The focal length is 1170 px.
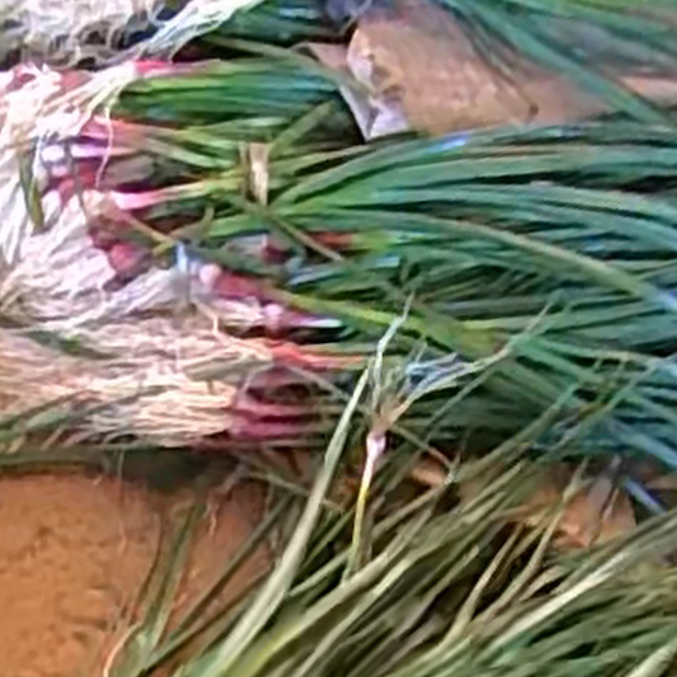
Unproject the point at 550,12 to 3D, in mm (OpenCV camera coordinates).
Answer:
(135, -207, 764)

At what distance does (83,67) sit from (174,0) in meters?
0.07

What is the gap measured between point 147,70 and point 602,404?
332mm

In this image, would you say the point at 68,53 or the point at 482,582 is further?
the point at 68,53

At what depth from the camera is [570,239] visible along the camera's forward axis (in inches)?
27.29

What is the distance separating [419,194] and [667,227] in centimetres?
15.3

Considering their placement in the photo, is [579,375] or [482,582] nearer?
[482,582]

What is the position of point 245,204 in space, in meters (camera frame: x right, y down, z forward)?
(-0.054, -0.077, 0.675)

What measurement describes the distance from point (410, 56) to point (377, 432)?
9.47 inches

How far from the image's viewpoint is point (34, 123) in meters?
0.68

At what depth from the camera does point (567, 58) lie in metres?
0.76

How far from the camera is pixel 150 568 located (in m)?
0.62

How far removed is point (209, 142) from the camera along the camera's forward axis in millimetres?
697

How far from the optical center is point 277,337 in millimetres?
649

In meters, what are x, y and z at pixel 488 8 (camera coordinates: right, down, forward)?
(0.093, -0.206, 0.745)

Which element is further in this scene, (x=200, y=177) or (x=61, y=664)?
(x=200, y=177)

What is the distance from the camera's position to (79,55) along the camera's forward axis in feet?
2.40

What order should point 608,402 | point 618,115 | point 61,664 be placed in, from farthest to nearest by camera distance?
1. point 618,115
2. point 608,402
3. point 61,664

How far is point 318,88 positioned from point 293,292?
0.445ft

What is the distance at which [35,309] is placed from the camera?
2.222 ft

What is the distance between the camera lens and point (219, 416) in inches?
24.70

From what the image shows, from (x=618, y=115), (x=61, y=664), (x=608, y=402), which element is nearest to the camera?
(x=61, y=664)

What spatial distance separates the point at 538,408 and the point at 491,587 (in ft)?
0.38
